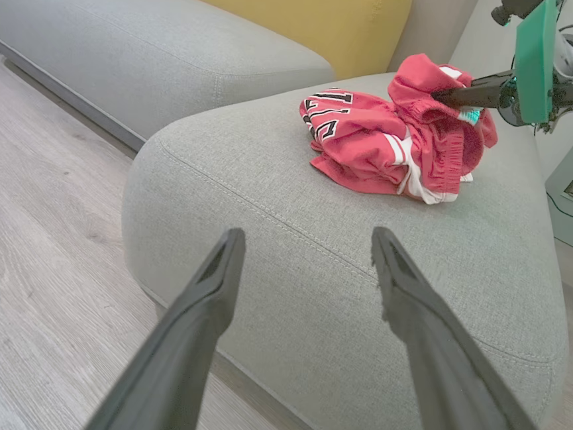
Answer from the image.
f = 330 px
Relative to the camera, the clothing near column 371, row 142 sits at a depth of 331mm.
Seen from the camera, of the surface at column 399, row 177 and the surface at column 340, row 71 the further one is the surface at column 340, row 71.
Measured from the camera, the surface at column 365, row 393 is 320mm away.
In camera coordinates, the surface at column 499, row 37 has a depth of 1099mm.
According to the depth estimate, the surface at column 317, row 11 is 1023mm from the camera.
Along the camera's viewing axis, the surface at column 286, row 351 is 358mm out.
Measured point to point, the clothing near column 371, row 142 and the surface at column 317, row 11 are 911mm apart.
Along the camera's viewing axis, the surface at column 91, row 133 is 984mm out.
